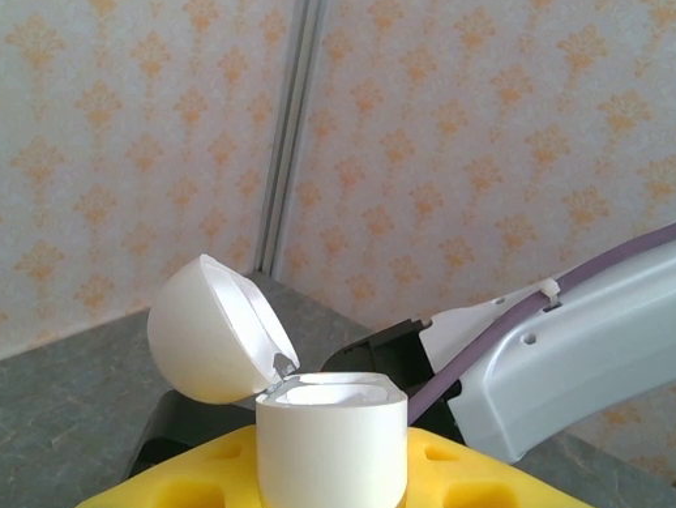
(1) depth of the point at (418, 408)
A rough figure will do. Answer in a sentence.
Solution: The point at (418, 408) has a depth from the camera of 20 centimetres.
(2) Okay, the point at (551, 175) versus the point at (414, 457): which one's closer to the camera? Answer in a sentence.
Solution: Weighing the point at (551, 175) against the point at (414, 457) for camera distance, the nearer is the point at (414, 457).
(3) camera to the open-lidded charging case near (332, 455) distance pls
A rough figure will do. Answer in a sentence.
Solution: The distance between the lens and the open-lidded charging case near (332, 455) is 6 centimetres.
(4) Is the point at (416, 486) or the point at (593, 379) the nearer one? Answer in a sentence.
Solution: Looking at the point at (416, 486) and the point at (593, 379), what sits nearer the lens is the point at (416, 486).
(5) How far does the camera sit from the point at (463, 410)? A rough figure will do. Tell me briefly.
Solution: The point at (463, 410) sits 21 centimetres from the camera.
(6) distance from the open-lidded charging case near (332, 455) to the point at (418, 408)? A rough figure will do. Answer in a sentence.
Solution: The Euclidean distance from the open-lidded charging case near (332, 455) to the point at (418, 408) measures 15 centimetres.
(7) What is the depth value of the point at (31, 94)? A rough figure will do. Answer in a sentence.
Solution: From where the picture was taken, the point at (31, 94) is about 54 centimetres away.
